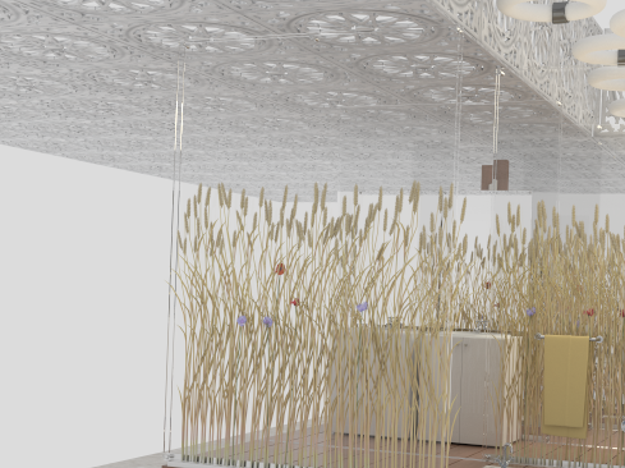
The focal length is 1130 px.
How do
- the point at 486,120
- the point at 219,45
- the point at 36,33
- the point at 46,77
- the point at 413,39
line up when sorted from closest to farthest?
the point at 413,39
the point at 219,45
the point at 36,33
the point at 486,120
the point at 46,77

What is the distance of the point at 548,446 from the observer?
728 cm

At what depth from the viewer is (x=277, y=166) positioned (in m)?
6.78

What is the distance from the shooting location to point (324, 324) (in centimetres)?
660

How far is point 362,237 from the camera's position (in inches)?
258

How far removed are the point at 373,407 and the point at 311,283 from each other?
0.81 metres

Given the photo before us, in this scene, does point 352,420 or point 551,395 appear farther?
point 551,395

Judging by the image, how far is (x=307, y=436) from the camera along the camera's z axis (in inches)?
260

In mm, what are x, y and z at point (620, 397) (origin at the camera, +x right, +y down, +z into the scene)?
(1950, 1032, 7119)

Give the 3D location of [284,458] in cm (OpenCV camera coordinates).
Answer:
(-17, 133, 665)

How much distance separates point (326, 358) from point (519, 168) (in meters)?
1.94

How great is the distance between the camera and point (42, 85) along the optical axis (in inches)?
393

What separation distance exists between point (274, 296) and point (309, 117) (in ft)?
3.54

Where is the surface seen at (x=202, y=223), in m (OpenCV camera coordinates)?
(-0.67, -0.06, 6.96)

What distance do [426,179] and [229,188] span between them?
1249 mm

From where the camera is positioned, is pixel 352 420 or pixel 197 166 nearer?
pixel 352 420

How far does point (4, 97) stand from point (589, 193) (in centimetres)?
588

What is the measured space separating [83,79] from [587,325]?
4811mm

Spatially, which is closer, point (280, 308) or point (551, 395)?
point (280, 308)

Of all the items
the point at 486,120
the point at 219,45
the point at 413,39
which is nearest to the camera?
the point at 413,39

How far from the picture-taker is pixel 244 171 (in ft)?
22.5

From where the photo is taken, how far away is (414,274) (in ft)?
21.0

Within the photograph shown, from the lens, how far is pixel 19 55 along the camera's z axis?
8706 millimetres
